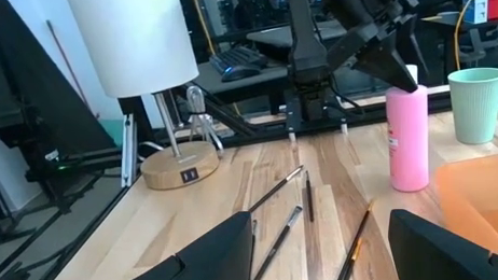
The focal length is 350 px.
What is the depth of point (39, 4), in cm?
276.4
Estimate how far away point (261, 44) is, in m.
1.309
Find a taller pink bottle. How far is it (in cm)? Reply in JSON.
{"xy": [405, 103], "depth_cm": 41.1}
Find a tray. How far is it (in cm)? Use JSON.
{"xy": [482, 184], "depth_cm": 38.7}
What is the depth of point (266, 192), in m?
0.538
